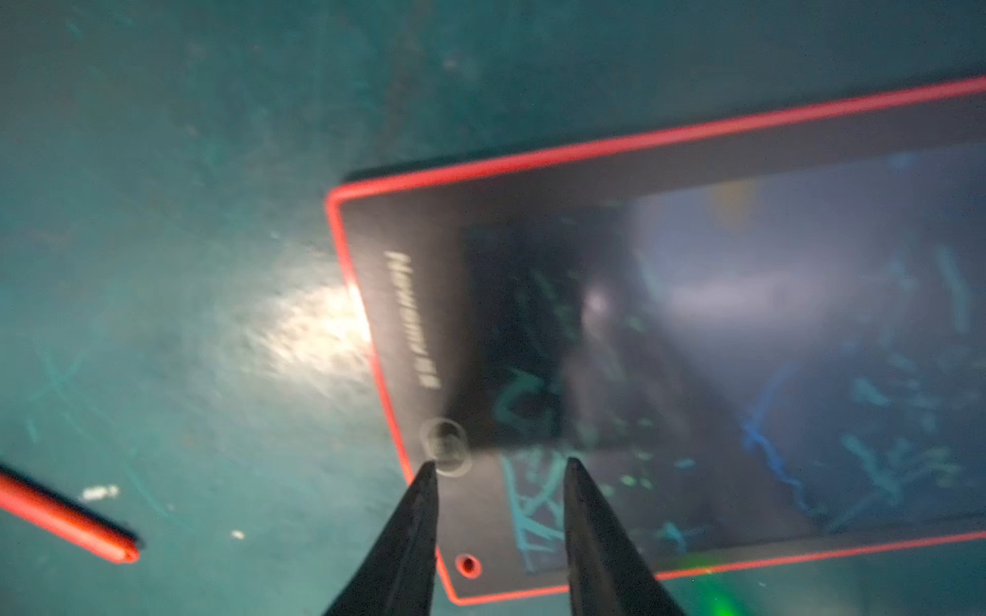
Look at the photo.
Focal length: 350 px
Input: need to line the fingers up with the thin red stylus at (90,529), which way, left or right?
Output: Should be left.
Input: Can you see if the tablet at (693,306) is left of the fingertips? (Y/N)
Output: N
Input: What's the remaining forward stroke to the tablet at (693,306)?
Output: 2.0 cm more.
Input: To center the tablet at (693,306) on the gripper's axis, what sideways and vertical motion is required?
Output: It's 5.3 cm to the right and 4.2 cm up.
